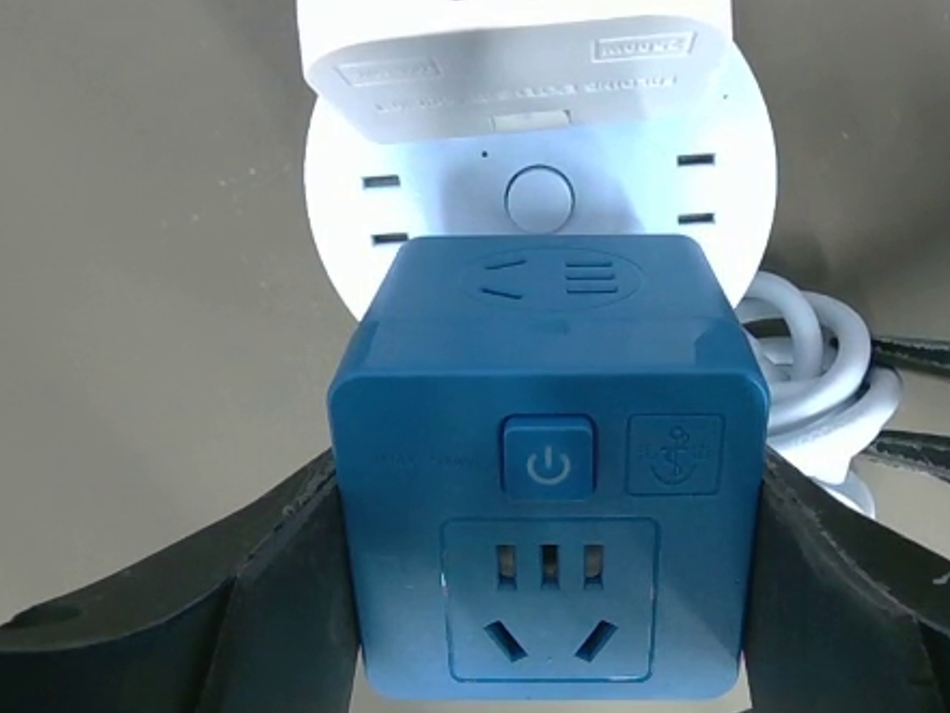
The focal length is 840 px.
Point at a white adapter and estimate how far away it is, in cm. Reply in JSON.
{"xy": [522, 67], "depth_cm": 13.5}
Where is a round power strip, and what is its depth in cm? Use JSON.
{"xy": [694, 175], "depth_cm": 17.7}
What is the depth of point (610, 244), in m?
0.15
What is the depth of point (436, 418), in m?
0.11
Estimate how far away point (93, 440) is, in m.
0.24
